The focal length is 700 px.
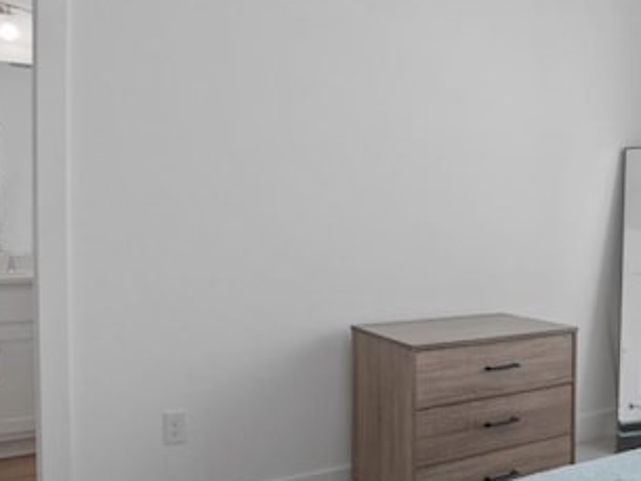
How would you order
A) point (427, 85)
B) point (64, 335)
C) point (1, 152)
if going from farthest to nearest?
point (1, 152), point (427, 85), point (64, 335)

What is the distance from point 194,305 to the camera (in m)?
2.63

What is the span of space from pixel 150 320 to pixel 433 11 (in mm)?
1729

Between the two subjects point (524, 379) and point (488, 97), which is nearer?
point (524, 379)

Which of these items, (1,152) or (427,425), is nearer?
(427,425)

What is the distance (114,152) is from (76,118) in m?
0.16

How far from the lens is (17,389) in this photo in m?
3.69

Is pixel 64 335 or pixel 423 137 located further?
pixel 423 137

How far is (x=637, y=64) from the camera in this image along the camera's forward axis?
357 centimetres

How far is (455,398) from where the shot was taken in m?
2.52

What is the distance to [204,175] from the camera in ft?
8.60

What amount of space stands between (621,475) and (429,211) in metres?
1.66

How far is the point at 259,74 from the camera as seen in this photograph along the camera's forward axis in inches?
105

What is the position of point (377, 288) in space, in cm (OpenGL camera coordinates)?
(25, -20, -294)

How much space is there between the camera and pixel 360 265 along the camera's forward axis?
2900 millimetres

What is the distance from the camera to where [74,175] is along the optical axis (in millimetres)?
2451

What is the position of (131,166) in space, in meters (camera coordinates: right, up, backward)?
(-0.64, 0.26, -2.52)

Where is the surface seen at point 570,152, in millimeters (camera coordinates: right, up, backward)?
(1260, 444, -3382)

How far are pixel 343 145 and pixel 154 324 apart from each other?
98 centimetres

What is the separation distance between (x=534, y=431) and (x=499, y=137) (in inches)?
52.2

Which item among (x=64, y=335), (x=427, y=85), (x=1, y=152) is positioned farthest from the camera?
(x=1, y=152)

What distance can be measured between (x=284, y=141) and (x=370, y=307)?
772 mm

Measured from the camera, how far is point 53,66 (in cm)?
239
